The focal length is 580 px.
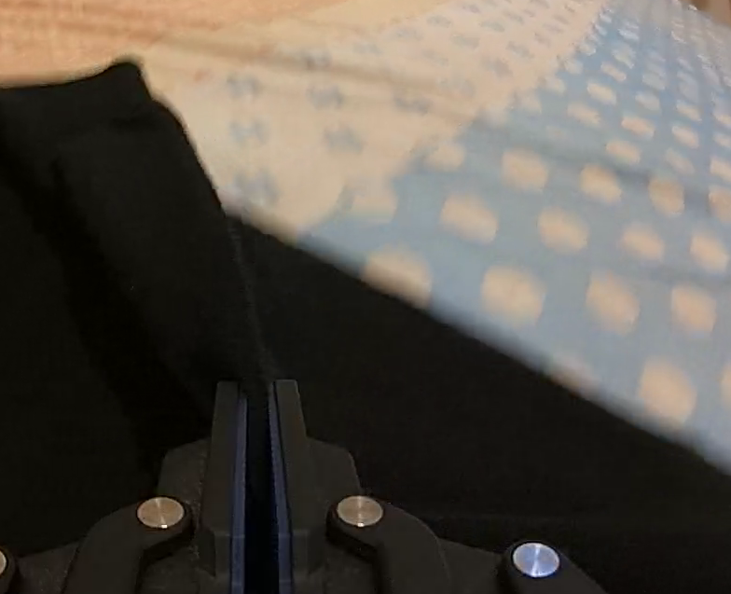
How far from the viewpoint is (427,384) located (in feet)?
0.66

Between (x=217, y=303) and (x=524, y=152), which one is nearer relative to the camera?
(x=217, y=303)

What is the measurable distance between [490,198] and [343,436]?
0.19 metres

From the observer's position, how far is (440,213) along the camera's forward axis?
0.988 ft

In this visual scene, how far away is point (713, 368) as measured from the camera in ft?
0.84

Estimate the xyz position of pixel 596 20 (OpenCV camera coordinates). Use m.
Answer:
(0.347, -0.376, 0.706)

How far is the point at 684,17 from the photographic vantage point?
3.187ft

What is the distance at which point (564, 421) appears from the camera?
204 millimetres

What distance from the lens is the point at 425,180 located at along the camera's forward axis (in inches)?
12.61

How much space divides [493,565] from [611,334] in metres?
0.21

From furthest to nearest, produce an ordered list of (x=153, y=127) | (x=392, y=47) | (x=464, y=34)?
(x=464, y=34) → (x=392, y=47) → (x=153, y=127)

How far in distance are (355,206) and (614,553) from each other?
20.2 centimetres

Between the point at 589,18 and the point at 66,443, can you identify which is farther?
the point at 589,18

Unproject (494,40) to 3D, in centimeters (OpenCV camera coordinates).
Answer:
(13.8, -24.9, 52.6)

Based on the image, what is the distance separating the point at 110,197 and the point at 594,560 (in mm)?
224

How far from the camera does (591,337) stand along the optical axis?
0.26 m

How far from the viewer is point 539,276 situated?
11.09 inches

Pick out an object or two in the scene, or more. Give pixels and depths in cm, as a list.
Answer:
- black pants (19, 280): 19.3 cm
